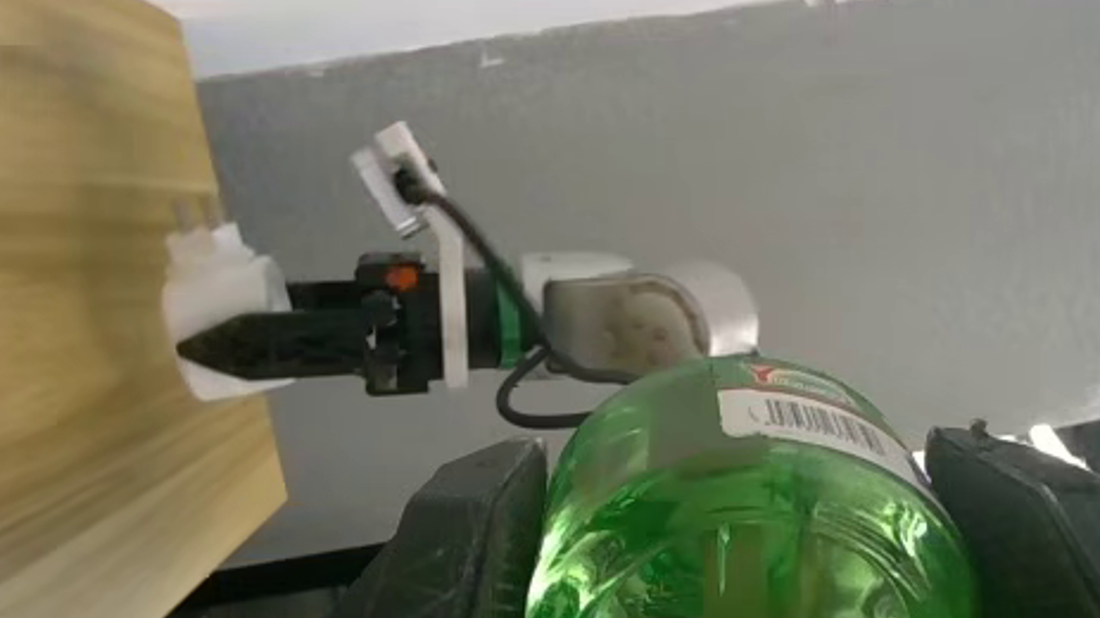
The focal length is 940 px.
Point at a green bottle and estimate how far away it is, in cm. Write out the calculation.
Position in the image: (751, 590)
Endpoints: (534, 584), (970, 611)
Apparent size = √((970 - 534)² + (611 - 584)²) = 437 px
True size ≈ 3.9 cm
Distance from the camera = focal length × true size / apparent size = 940 × 3.9 / 437 = 8.4 cm
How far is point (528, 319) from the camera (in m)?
0.39
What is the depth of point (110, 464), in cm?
36.8
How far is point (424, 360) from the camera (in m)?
0.38
